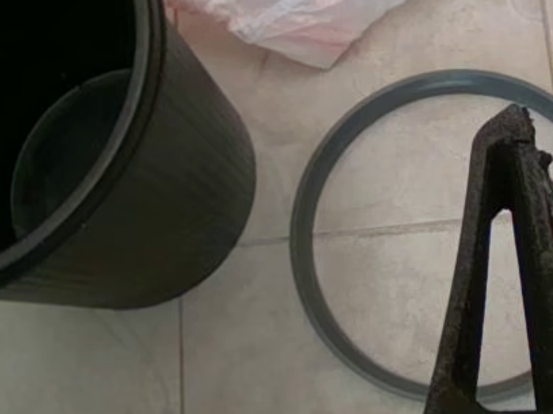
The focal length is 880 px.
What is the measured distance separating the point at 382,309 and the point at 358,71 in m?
0.19

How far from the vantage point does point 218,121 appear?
0.60 metres

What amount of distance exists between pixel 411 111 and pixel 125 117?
306 mm

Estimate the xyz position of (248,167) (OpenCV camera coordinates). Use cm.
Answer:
(-1.9, -3.0, 68.7)

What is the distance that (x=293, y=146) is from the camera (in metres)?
0.71

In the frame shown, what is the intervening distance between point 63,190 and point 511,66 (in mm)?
365

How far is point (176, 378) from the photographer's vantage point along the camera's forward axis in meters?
0.69

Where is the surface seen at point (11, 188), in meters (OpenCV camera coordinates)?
(-0.201, -0.015, 0.750)

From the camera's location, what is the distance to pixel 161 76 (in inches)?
18.13

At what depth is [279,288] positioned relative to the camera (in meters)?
0.69

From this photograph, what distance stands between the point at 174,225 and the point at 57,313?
0.680 ft

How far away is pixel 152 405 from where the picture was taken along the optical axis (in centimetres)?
69.4

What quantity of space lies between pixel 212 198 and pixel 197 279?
108mm

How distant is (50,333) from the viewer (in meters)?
0.73

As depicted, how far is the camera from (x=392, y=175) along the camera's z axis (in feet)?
2.25

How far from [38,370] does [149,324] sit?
0.288 feet

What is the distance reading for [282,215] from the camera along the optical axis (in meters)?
0.70

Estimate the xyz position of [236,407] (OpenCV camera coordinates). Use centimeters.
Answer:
(-2.7, 14.9, 67.9)
